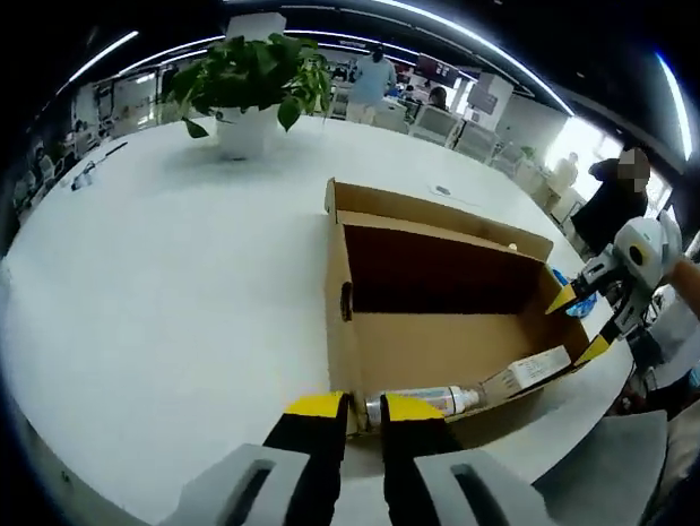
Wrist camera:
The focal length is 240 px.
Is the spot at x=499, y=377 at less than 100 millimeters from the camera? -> No
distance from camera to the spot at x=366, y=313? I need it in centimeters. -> Around 24.2 centimeters
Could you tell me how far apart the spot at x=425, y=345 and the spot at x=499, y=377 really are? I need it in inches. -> Around 3.3 inches
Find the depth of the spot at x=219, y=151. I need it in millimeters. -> Around 485 millimeters
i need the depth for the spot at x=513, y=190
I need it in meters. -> Around 0.855 meters
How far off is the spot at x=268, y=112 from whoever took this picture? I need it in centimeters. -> Around 39.4 centimeters
